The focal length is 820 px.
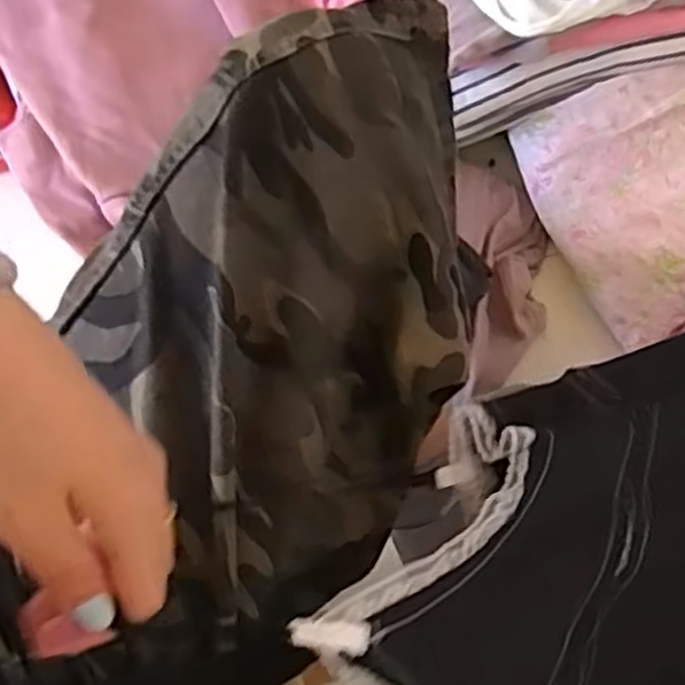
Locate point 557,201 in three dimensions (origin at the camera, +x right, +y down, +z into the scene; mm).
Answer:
(193, -126, 706)

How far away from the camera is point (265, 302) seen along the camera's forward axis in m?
0.435

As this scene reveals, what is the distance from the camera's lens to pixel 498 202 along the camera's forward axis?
737 mm

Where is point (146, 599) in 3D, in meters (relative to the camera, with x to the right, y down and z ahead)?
(-0.067, 0.093, 0.315)

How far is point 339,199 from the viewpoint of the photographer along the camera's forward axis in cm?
44.0

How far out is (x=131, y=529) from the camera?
0.307 meters

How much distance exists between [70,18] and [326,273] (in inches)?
14.75

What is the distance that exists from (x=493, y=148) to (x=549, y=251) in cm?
11.7

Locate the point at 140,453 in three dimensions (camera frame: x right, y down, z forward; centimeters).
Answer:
(-6.8, 4.0, 31.1)

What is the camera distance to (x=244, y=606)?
1.481 ft

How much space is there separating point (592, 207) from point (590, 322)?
113 millimetres

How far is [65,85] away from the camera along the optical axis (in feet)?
2.260

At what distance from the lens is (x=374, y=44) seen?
44.7cm

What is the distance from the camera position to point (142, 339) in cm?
44.7

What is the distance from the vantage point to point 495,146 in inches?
30.93
